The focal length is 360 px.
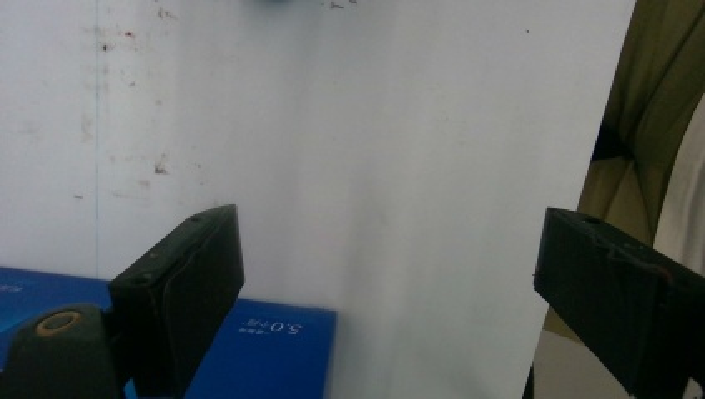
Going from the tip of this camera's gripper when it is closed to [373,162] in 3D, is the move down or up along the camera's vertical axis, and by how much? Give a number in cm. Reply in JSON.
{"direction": "up", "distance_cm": 3.0}

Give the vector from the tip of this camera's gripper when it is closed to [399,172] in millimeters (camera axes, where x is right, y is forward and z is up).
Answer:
(19, 105, 24)

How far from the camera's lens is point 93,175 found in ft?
0.736

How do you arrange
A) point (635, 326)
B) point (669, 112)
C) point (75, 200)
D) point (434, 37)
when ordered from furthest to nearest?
point (669, 112) > point (75, 200) > point (434, 37) > point (635, 326)

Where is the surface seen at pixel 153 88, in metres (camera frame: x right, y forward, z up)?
(-0.118, 0.213, 0.066)

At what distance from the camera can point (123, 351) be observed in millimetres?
61

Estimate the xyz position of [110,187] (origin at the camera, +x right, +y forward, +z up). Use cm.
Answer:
(-15.2, 22.5, 0.8)

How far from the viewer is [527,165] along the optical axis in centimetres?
21.6

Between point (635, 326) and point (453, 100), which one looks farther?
point (453, 100)

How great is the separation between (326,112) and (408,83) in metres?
0.050

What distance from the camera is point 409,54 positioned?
0.205 m

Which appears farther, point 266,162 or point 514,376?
point 514,376

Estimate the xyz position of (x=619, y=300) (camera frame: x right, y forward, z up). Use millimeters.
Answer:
(50, 67, -19)

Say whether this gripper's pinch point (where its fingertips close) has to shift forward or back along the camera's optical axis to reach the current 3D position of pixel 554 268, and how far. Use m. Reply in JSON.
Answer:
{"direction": "back", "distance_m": 0.027}

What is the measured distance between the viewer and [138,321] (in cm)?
6.0

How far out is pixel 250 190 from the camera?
0.223 metres

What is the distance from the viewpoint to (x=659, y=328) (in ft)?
0.197

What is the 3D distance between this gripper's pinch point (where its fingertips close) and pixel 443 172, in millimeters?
116

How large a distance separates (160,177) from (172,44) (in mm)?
79

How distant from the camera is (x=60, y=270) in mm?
238

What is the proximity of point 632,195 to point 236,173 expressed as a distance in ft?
1.104

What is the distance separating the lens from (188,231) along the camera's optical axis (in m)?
0.080

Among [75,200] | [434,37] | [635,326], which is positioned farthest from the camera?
[75,200]

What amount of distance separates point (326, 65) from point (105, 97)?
0.441ft

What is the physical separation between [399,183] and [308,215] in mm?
60

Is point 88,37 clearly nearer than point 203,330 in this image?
No
